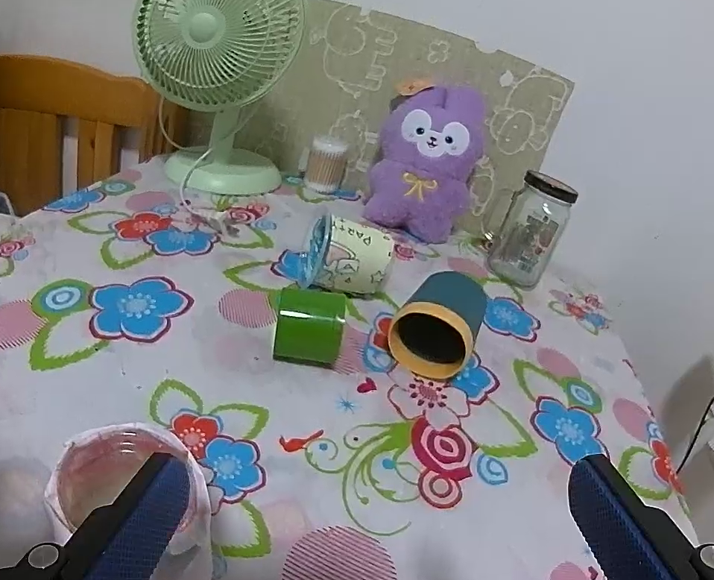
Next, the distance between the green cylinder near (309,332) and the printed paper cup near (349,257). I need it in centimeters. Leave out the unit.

10.8

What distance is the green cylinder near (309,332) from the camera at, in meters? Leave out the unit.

0.312

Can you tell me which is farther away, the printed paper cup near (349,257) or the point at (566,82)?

point at (566,82)

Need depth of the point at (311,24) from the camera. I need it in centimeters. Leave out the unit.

61.1

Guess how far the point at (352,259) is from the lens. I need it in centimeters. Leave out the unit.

40.2

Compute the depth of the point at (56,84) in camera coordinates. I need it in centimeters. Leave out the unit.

67.7

